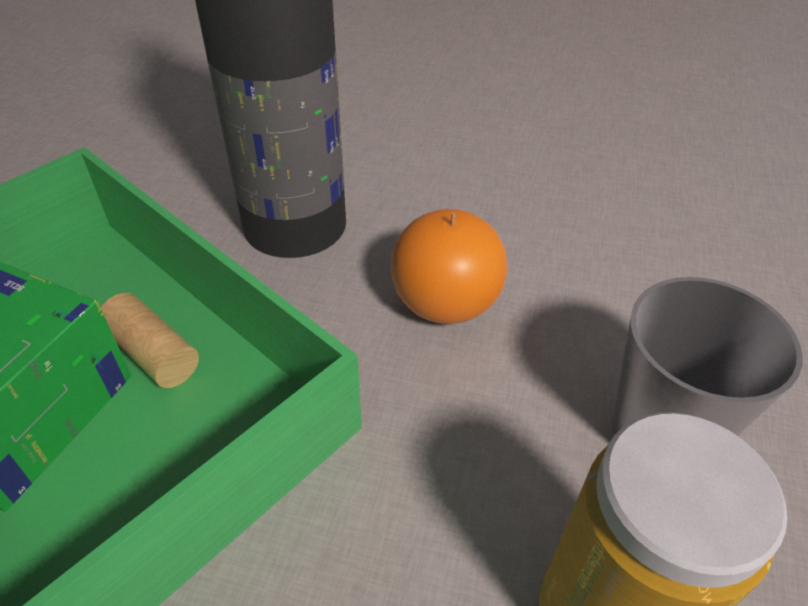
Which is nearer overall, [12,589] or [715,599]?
[715,599]

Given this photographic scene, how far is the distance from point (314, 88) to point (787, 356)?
1.083 feet

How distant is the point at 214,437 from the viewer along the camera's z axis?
43.0 centimetres

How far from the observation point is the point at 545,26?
846 millimetres

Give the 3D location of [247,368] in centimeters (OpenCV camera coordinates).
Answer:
(-10.8, 4.5, 46.8)

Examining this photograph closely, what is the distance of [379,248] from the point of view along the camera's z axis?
1.834 feet

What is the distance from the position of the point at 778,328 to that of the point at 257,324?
12.42 inches

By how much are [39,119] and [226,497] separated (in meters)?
0.517

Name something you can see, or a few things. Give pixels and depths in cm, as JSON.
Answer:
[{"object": "jar", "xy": [669, 520], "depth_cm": 24.6}]

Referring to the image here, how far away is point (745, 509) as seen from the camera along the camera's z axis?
249mm

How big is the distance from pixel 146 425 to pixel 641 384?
0.998ft

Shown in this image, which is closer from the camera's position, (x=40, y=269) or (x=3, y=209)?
(x=3, y=209)

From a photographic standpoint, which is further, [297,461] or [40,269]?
[40,269]

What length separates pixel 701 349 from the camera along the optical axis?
1.384ft

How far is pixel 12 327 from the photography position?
0.391 meters

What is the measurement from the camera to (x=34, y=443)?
0.396m

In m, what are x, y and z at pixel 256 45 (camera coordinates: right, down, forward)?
(-0.091, -0.160, 0.419)

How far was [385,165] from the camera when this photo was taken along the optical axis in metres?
0.639
